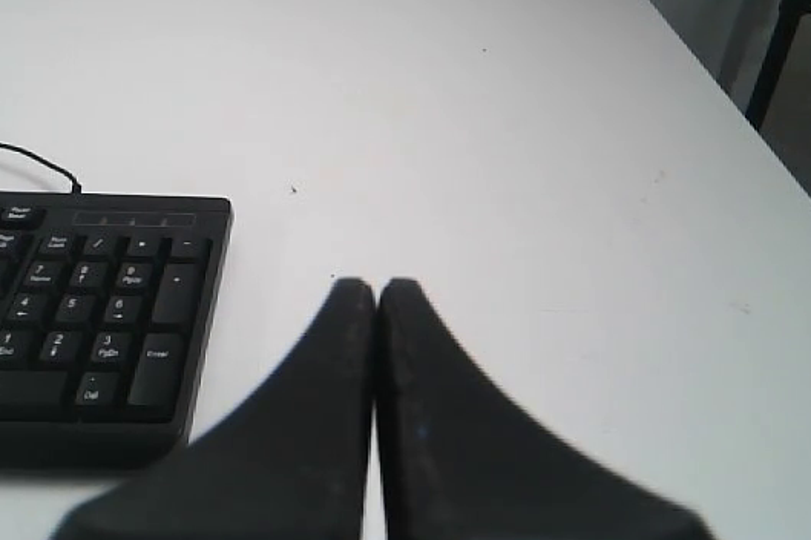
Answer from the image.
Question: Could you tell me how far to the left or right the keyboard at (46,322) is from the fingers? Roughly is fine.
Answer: Laterally, the keyboard at (46,322) lies away from the gripper tips by 130 mm left.

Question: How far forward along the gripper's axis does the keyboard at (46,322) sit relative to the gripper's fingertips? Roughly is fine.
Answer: Along the gripper's pointing direction, the keyboard at (46,322) lies ahead of the fingertips by 168 mm.

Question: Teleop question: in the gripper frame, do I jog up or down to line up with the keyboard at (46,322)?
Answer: In the tool frame, the vertical direction toward the keyboard at (46,322) is down.

